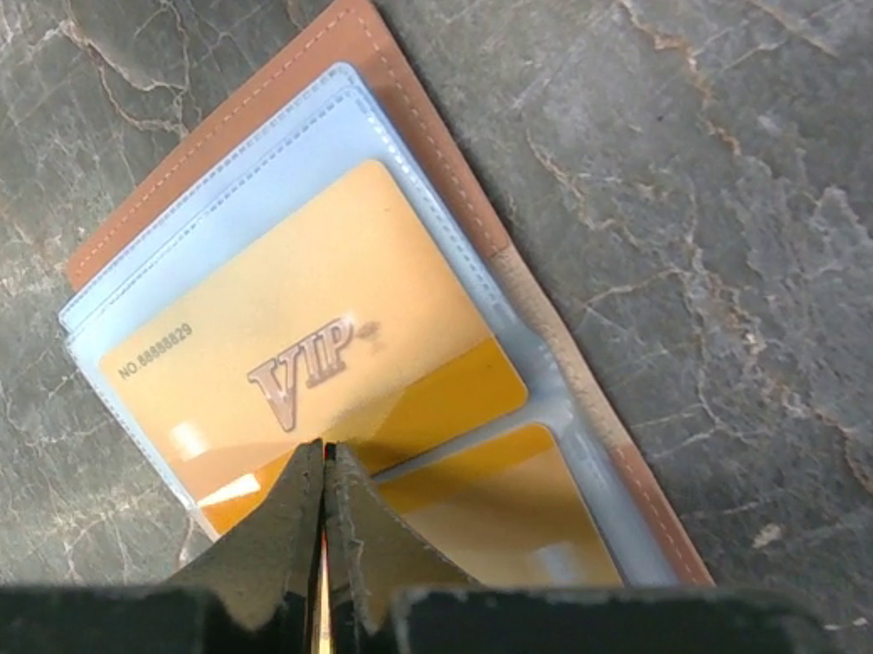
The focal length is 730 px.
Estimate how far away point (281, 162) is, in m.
0.137
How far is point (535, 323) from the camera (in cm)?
13.7
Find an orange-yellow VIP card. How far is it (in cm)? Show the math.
Location: (327, 343)
Edges: (235, 257), (372, 469)
Size in the image = √((372 − 235)² + (469 − 257)²) = 252 px
Real size ≈ 5.2 cm
Distance = focal length × real size / size in the image = 730 × 5.2 / 252 = 15.1 cm
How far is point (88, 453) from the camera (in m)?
0.206
